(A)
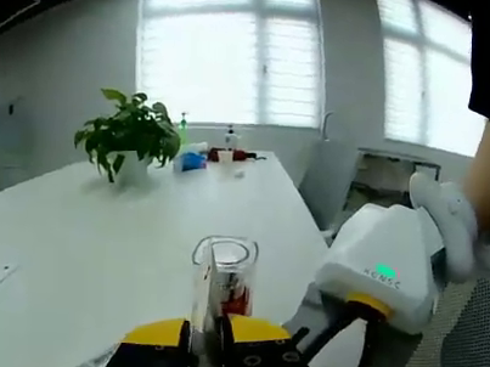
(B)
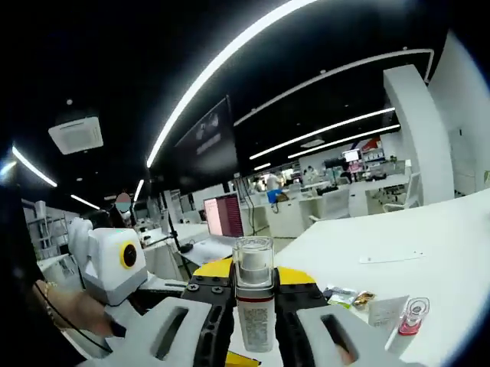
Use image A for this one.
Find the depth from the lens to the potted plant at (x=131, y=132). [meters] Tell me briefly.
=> Approximately 0.77 m.
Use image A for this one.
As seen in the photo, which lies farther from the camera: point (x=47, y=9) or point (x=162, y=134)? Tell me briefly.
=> Point (x=47, y=9) is farther.
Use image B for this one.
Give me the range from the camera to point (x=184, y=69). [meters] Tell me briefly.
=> Looks like 1.52 m.
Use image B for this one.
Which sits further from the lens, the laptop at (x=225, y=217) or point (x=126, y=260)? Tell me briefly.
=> The laptop at (x=225, y=217), by depth.
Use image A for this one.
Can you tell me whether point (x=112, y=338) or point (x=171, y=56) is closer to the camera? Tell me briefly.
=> Point (x=112, y=338).
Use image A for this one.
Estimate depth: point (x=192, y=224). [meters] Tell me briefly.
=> 0.59 m.
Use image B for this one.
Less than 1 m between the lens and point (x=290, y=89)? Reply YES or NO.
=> NO
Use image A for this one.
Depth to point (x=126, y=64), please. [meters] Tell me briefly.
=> 2.19 m from the camera.
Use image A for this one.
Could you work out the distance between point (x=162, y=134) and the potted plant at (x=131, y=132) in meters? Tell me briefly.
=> It's about 0.11 m.
